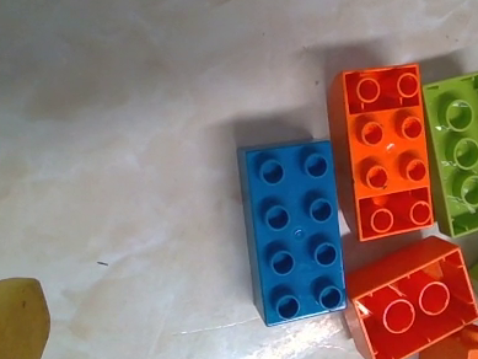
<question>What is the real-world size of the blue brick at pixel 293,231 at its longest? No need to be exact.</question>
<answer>6 centimeters</answer>
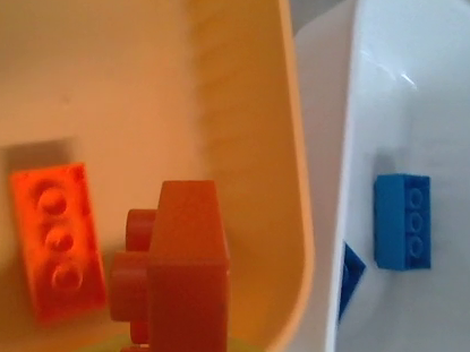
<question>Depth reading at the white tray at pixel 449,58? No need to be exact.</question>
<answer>31 centimeters</answer>
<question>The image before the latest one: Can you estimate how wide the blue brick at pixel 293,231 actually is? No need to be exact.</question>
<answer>3 centimeters</answer>
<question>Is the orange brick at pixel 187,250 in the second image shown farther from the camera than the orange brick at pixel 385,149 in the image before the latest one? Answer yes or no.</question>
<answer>No</answer>
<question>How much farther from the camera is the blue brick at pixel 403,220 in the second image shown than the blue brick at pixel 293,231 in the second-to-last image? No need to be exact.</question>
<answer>12 centimeters</answer>
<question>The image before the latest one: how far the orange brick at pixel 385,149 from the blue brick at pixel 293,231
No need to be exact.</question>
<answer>5 centimeters</answer>
